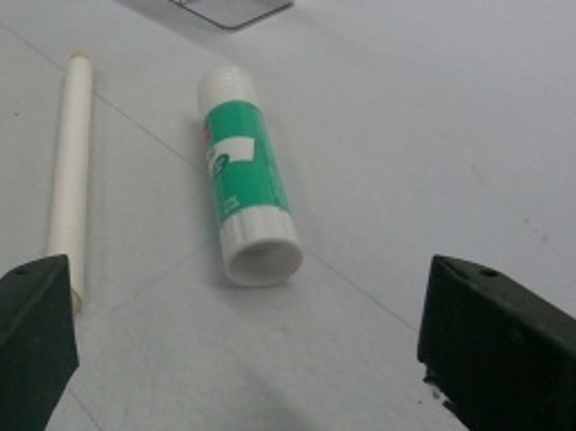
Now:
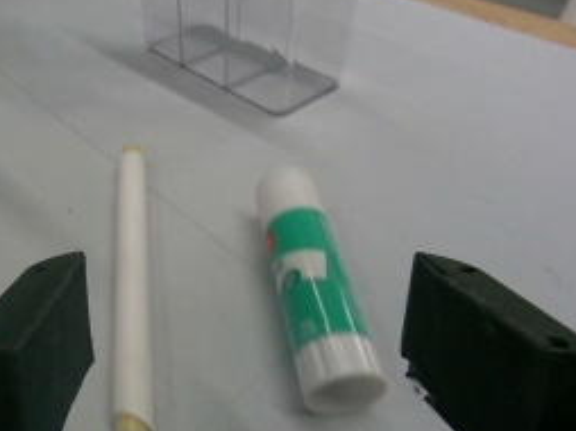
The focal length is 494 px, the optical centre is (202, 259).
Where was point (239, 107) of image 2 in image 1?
[192, 23]
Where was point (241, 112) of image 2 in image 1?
[194, 27]
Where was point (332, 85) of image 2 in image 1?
[286, 2]
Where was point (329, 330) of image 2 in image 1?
[251, 203]
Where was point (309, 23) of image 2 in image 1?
out of view
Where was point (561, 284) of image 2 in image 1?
[484, 180]
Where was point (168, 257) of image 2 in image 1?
[111, 155]
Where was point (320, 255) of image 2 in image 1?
[249, 141]
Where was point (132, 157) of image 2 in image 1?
[79, 62]
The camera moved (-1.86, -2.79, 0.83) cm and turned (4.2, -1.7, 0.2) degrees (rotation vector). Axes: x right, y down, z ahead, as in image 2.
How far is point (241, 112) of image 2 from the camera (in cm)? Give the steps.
In image 1: (194, 27)
Lens distortion: small
With the camera's turn undone = (194, 27) rotated by (-4.2, 1.7, -0.2) degrees = (208, 70)
Parallax in y = 70 - 112 = -42 px
Pixels from centre = 70 - 259 = -189 px
Depth = (focal length × move down - pixels from centre × move ahead) / parallax = (494 × (-2.79) - (-189) × 0.83) / (-42) = (-1378.26 - (-156.87)) / (-42) = -1221.39 / (-42) = 29.1 cm
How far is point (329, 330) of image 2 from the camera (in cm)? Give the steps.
In image 1: (251, 203)
Lens distortion: small
With the camera's turn undone = (251, 203) rotated by (-4.2, 1.7, -0.2) degrees = (265, 239)
Parallax in y = 239 - 330 = -91 px
Pixels from centre = 239 - 259 = -20 px
Depth = (focal length × move down - pixels from centre × move ahead) / parallax = (494 × (-2.79) - (-20) × 0.83) / (-91) = (-1378.26 - (-16.6)) / (-91) = -1361.66 / (-91) = 15.0 cm
